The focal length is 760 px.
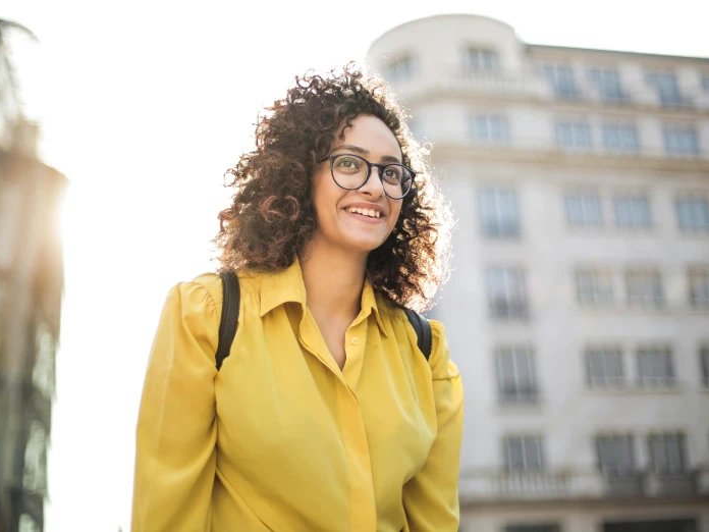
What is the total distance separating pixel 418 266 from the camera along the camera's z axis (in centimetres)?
275

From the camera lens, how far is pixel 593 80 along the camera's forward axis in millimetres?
28571

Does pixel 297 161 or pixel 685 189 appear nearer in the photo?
pixel 297 161

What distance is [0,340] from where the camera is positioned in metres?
27.0

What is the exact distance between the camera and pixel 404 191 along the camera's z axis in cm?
247

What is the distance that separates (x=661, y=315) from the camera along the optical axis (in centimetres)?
2644

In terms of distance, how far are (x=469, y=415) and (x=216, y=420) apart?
22.6 meters

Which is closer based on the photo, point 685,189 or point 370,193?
point 370,193

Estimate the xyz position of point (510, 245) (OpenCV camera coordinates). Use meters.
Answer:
(5.35, -0.71, 25.95)

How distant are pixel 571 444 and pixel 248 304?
2406cm

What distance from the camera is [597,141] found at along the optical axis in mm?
27757

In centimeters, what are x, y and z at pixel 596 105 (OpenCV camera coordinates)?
(892, -592, 2801)

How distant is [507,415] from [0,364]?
17.8 m

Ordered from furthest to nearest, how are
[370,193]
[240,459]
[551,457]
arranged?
[551,457]
[370,193]
[240,459]

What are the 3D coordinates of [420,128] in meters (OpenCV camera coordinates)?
(2.32, -4.84, 26.72)

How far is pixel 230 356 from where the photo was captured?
196 cm

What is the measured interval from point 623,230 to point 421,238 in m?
26.0

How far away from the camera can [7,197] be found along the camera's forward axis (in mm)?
28629

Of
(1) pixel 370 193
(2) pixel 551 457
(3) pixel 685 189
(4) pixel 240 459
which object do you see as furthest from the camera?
(3) pixel 685 189

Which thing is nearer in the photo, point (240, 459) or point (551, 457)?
point (240, 459)

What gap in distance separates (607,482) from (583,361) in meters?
3.92

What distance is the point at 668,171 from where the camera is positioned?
92.5 feet

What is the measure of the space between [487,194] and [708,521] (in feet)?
42.1
